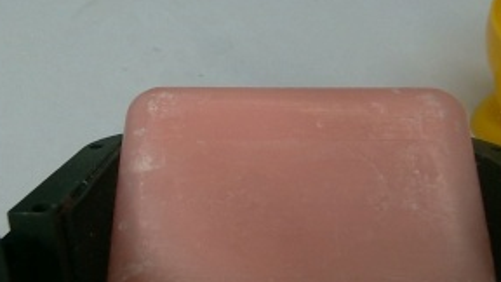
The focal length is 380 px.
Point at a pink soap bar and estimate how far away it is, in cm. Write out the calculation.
Location: (301, 230)
Endpoints: (115, 214), (482, 214)
Span in the image = 482 - 115 = 367 px
True span ~ 7.3 cm
Distance = focal length * true span / span in the image = 380 * 7.3 / 367 = 7.6 cm
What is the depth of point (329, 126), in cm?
7.8
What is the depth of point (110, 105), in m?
0.21
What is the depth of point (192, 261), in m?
0.07
